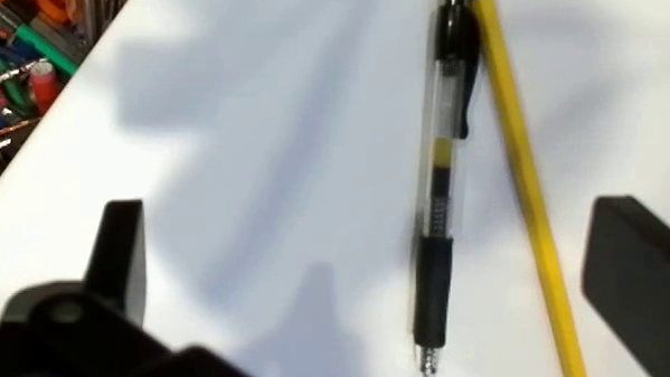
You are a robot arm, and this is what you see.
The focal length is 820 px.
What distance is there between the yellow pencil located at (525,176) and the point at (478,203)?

That's roughly 1.8 cm.

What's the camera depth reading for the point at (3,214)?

Its depth is about 27.0 cm.

